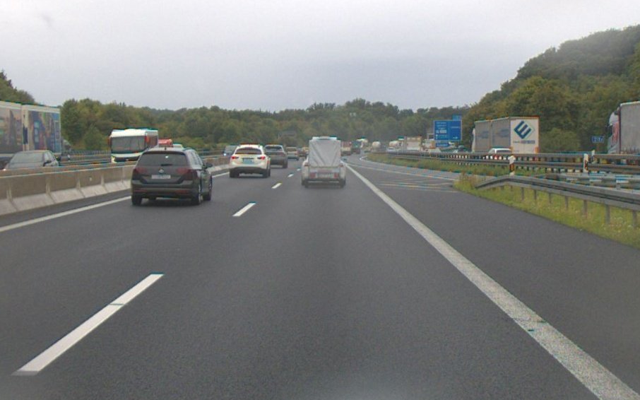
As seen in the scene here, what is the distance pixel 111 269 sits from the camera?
14.4 metres

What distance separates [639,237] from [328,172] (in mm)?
25309

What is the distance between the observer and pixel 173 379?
7.67 m

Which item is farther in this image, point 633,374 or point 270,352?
point 270,352

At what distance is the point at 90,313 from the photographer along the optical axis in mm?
10647

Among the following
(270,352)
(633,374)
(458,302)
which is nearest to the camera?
(633,374)

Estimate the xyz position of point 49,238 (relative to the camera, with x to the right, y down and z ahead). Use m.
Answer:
(-4.52, 0.61, 19.22)

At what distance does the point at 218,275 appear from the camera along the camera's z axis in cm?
1388

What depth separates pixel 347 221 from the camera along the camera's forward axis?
24082mm

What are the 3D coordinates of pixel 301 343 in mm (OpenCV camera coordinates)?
(-142, 1087, 9189)

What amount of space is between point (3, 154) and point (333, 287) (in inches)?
1757

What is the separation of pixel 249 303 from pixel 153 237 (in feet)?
28.0

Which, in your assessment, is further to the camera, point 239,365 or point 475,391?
point 239,365

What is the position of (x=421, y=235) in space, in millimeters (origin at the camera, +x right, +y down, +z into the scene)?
(1788, 599, 20150)

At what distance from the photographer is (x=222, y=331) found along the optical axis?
9779mm

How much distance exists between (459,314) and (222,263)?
517cm

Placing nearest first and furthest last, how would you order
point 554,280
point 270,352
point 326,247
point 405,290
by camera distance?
1. point 270,352
2. point 405,290
3. point 554,280
4. point 326,247

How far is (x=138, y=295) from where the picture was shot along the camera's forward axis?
11946 mm

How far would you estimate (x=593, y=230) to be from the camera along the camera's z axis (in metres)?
22.1

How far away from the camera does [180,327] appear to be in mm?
9894

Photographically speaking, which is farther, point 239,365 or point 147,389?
point 239,365

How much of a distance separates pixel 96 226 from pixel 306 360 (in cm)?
1438

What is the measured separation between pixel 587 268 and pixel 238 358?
7.50 m
